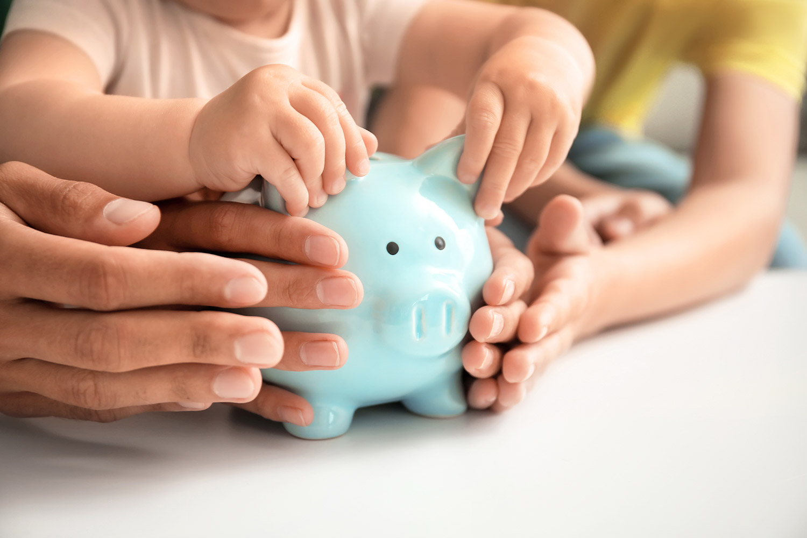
Of the piggy bank located at <400, 291> and the point at <759, 400>, nearest the camera position is the piggy bank located at <400, 291>.
Of the point at <25, 312> and the point at <317, 65>, the more distant from the viewpoint is the point at <317, 65>.
The z-distance from the camera to the point at <138, 312> is 395 millimetres.
